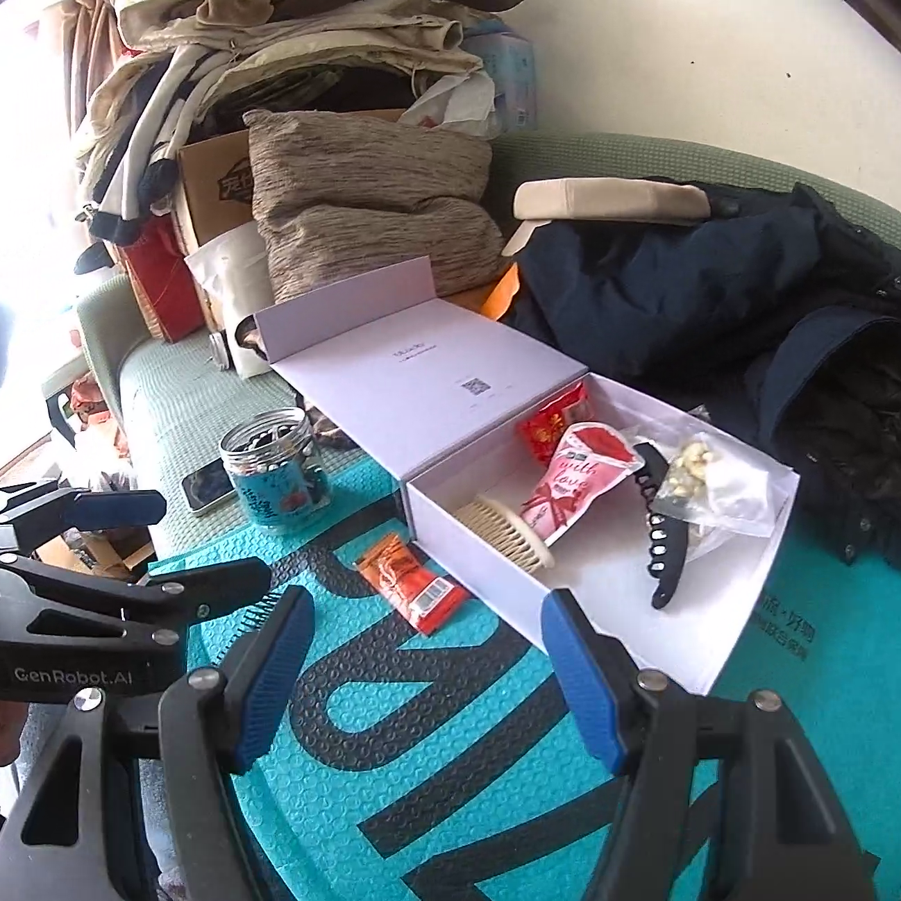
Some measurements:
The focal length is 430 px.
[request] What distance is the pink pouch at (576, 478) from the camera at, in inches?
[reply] 11.7
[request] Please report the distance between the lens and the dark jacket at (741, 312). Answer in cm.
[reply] 25.6
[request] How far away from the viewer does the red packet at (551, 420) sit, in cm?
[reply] 34.1
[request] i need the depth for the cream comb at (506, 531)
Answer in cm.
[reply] 29.6
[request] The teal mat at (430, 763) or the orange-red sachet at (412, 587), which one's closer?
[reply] teal mat
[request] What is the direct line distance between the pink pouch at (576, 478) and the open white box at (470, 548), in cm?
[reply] 10.2
